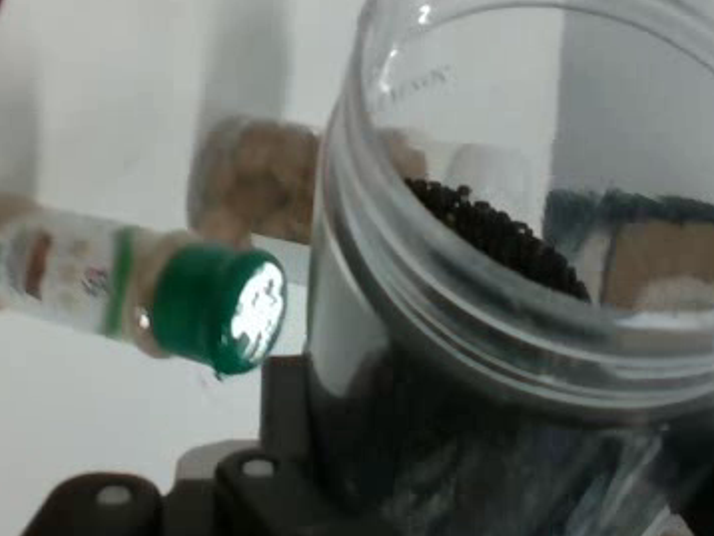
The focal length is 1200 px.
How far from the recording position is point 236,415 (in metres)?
0.53

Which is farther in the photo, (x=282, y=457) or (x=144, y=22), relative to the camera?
(x=144, y=22)

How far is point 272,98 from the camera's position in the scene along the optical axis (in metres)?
0.51

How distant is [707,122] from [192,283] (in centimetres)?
17.9

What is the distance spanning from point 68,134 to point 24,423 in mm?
100

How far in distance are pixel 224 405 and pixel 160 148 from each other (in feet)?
0.43

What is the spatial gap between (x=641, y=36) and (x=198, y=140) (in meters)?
0.31

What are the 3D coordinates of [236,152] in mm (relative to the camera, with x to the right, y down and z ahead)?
(-47, -45, 468)

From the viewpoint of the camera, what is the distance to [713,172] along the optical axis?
17.6 centimetres

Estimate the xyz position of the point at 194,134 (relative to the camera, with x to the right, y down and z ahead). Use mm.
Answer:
(-63, -52, 465)

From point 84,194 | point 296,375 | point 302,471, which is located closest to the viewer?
point 302,471

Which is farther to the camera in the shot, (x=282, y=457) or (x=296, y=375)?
(x=296, y=375)

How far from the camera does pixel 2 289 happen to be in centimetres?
35.6

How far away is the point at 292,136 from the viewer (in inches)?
18.35

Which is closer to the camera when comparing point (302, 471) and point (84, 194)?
point (302, 471)

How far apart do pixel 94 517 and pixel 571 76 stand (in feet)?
0.31

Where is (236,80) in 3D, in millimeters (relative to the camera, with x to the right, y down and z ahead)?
(-49, -76, 483)

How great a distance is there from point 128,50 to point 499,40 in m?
0.27

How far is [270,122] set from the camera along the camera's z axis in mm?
484

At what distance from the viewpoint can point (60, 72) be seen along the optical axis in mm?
392

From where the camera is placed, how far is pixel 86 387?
1.429 feet

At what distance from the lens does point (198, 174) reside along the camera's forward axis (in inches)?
18.53

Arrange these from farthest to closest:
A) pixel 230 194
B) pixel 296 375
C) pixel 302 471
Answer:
1. pixel 230 194
2. pixel 296 375
3. pixel 302 471
